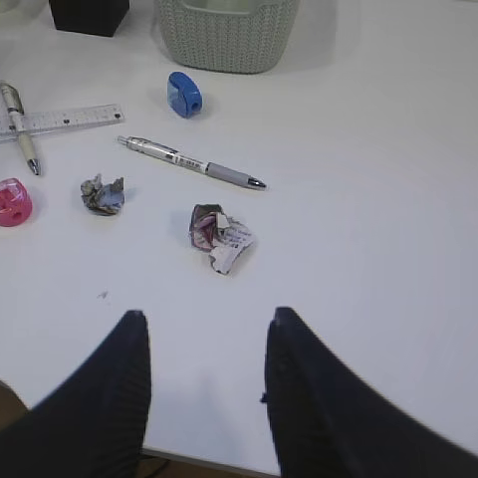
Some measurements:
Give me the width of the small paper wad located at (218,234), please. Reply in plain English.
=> It's about 4.8 centimetres across.
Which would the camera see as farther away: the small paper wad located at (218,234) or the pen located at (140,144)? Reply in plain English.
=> That would be the pen.
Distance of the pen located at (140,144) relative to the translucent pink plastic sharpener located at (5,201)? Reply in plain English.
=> roughly 12.9 centimetres
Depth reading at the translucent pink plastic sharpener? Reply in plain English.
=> It's roughly 40.8 centimetres from the lens.
